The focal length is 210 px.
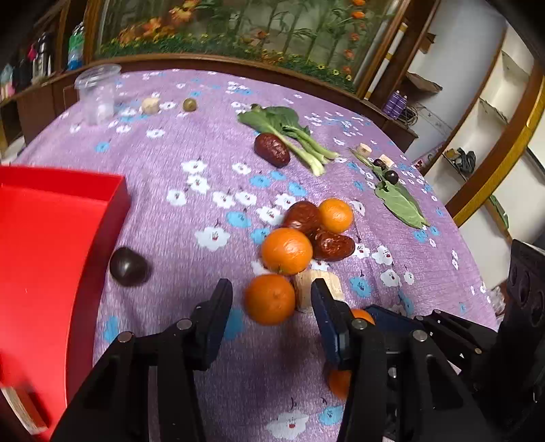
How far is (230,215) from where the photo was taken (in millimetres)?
182

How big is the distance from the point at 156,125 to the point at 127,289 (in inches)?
9.25

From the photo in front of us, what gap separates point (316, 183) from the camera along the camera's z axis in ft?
0.810

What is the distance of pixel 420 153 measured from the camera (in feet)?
4.300

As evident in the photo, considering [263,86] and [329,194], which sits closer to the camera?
[329,194]

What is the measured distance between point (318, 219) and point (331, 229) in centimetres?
2.2

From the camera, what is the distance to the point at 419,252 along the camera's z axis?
0.801 ft

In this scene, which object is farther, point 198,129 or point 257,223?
point 198,129

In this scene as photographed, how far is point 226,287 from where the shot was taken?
0.112m

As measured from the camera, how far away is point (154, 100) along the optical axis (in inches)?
9.73

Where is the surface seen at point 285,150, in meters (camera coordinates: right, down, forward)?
(0.017, -0.096, 0.241)

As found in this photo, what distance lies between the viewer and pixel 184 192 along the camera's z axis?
18.1 cm

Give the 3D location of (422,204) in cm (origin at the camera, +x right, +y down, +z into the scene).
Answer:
(31.1, -5.0, 35.0)

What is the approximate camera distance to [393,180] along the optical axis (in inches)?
12.78

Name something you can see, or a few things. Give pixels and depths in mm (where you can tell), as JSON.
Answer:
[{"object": "red tray", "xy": [51, 238]}, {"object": "dark round fruit", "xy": [128, 262], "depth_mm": 109}]

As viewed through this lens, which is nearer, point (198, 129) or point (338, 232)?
point (338, 232)

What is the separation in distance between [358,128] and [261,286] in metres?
0.562

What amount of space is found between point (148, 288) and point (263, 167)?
7.09 inches
